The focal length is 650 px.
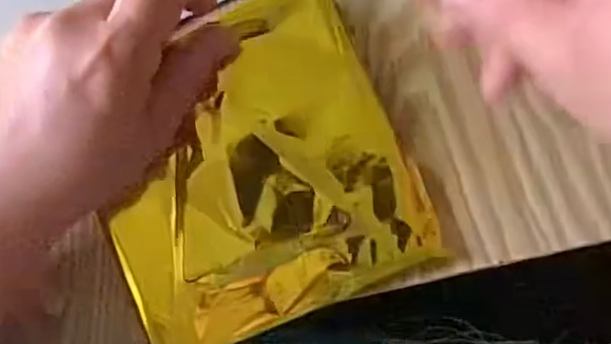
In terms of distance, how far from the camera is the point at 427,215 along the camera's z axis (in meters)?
0.294

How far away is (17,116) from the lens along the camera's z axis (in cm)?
23.4

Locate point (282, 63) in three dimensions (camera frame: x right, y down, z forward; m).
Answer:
(-0.011, -0.047, 0.291)

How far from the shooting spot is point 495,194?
0.989ft

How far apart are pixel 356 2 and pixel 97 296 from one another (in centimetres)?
18.5

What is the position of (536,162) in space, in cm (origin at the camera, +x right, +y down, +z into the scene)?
(10.2, -0.3, 30.2)

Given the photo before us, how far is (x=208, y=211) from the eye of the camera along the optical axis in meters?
0.290

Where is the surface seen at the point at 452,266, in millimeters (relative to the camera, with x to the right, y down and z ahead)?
(66, 43, 297)

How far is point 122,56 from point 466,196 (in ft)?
0.534

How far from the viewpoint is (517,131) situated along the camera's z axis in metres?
0.303

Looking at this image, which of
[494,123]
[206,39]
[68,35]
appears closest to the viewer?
[68,35]

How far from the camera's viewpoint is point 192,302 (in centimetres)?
28.5

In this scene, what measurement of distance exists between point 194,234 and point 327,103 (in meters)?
0.083

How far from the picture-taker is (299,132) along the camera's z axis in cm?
29.4

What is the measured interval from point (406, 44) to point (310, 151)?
66 mm

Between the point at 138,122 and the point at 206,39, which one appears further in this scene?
the point at 206,39

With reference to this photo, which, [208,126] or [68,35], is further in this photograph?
[208,126]

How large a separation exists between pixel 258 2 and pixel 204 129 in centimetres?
6.0

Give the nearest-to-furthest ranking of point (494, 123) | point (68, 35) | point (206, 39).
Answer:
1. point (68, 35)
2. point (206, 39)
3. point (494, 123)

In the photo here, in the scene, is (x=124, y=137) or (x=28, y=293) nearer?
(x=124, y=137)

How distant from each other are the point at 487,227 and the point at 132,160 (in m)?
0.159

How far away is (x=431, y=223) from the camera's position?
0.963 ft

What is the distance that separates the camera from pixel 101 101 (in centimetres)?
23.0
